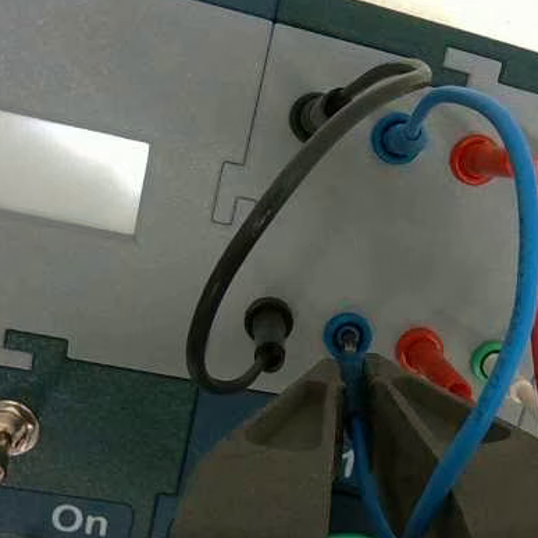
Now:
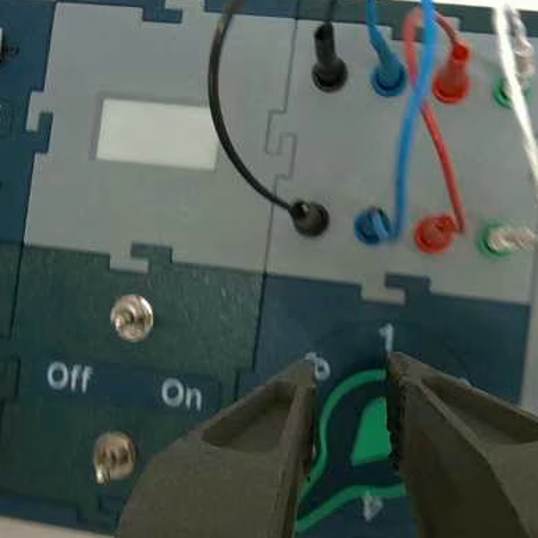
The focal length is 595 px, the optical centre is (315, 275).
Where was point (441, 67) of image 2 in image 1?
[469, 136]
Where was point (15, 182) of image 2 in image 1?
out of view
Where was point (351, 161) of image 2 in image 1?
[329, 247]
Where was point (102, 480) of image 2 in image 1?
out of view
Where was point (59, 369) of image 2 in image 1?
out of view
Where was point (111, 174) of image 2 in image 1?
out of view
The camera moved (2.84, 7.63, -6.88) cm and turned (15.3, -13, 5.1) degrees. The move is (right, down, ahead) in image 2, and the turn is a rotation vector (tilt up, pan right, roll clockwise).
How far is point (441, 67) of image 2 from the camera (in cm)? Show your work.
In image 1: (469, 136)
Lens distortion: small
With the camera's turn undone = (469, 136) rotated by (-15.3, 13, -5.1) degrees = (611, 273)
Disparity in y = 273 - 67 = 206 px
Pixels from centre = 273 - 275 = -2 px
Depth = (focal length × move down - pixels from centre × move ahead) / disparity = (595 × 7.63 - (-2) × (-6.88)) / 206 = (4539.85 - 13.76) / 206 = 4526.09 / 206 = 22.0 cm
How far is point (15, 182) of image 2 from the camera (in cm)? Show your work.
In image 1: out of view, so can't triangulate
Estimated depth ≈ 23.7 cm
